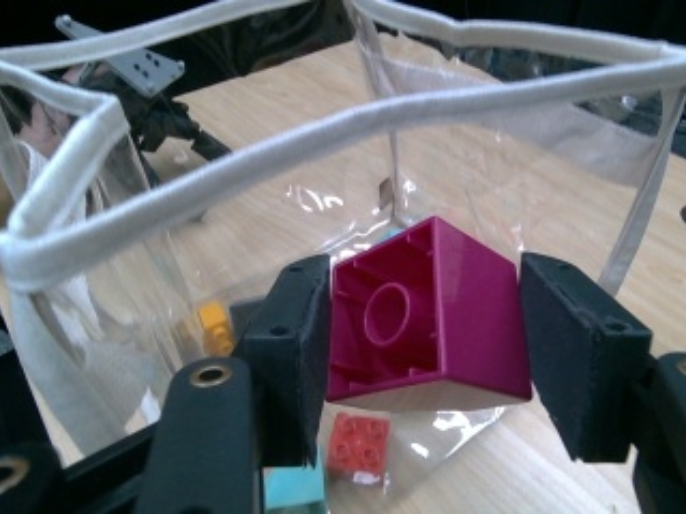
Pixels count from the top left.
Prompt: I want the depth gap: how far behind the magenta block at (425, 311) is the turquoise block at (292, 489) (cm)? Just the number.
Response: 14

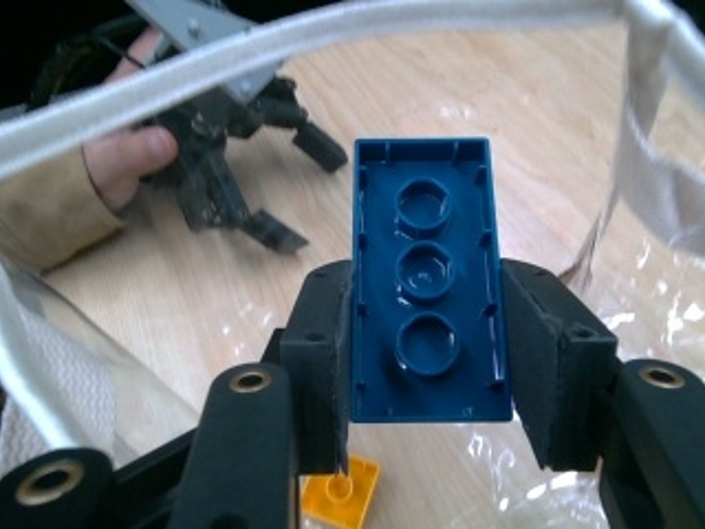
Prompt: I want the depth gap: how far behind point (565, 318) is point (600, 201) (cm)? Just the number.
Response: 26

